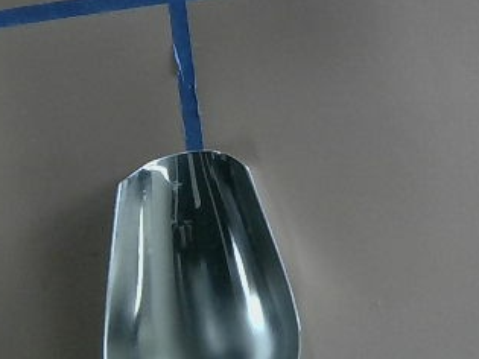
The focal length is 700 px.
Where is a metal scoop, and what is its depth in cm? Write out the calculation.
Position in the image: (203, 321)
Edges: (105, 316), (297, 316)
Span in pixels = 297 - 105 = 192 px
True span: about 9.6 cm
Distance from the camera = focal length * true span / span in pixels = 700 * 9.6 / 192 = 35.0 cm
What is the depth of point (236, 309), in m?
0.357
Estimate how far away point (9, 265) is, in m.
0.390
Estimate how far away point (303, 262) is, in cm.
38.6
